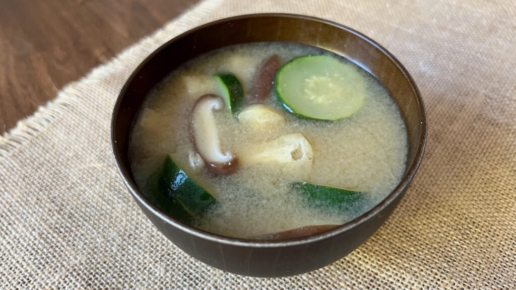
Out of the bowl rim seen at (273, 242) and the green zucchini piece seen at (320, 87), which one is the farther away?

The green zucchini piece.

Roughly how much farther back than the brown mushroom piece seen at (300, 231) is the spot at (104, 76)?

About 10.5 centimeters.

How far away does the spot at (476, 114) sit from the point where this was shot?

About 31.2 centimeters.

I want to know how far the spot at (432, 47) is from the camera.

About 35.0 centimeters.

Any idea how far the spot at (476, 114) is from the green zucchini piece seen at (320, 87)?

About 8.2 centimeters.

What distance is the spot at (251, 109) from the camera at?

About 27.1 centimeters.

